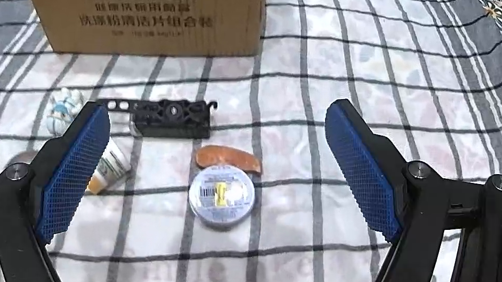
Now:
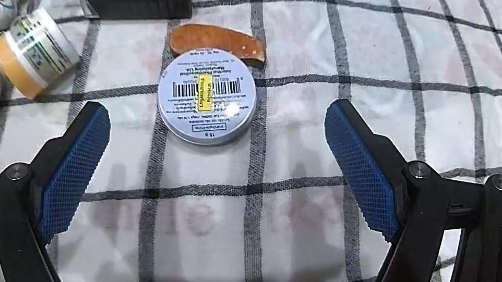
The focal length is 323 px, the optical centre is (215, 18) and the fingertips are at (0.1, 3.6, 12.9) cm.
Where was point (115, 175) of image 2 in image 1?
[158, 246]
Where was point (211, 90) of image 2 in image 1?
[225, 193]
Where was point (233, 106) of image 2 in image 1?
[239, 202]
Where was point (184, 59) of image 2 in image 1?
[207, 171]
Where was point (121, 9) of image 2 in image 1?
[159, 131]
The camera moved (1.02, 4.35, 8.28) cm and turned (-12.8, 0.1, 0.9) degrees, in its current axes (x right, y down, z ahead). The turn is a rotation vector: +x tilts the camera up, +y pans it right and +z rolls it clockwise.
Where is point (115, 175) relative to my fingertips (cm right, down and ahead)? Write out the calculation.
Same point in image 1: (158, 246)
Lens distortion: large, but it mostly cancels out here
Corrected for the turn = (158, 246) rotated by (12.8, -0.1, -0.9) degrees = (167, 152)
Disparity in x = 167 - 115 = 52 px
Pixels from centre = 167 - 215 = -48 px
Depth = (focal length * move right - pixels from centre * move ahead) / disparity = (323 * 1.02 - (-48) * 8.28) / 52 = (329.46 - (-397.44)) / 52 = 726.9 / 52 = 14.0 cm
Right of the camera ≈ -5.0 cm
Down from the camera ≈ 7.8 cm
From the fingertips = (right, down, depth) - fingertips = (-5.0, 7.8, 14.0) - (0.1, 3.6, 12.9) = (-5.1, 4.2, 1.1) cm
Would the fingertips close on that exact spot? no
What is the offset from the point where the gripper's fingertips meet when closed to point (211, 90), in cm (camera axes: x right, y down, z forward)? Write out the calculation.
Same point in image 1: (225, 193)
Lens distortion: too large to triangulate
Estimated depth ≈ 15.3 cm
Right of the camera = (x - centre x) * depth / focal length = (211 - 215) * 15.3 / 323 = -0.2 cm
Down from the camera = (y - centre y) * depth / focal length = (90 - 18) * 15.3 / 323 = 3.4 cm
From the fingertips = (right, down, depth) - fingertips = (-0.2, 3.4, 15.3) - (0.1, 3.6, 12.9) = (-0.3, -0.2, 2.4) cm
Would the fingertips close on that exact spot? no
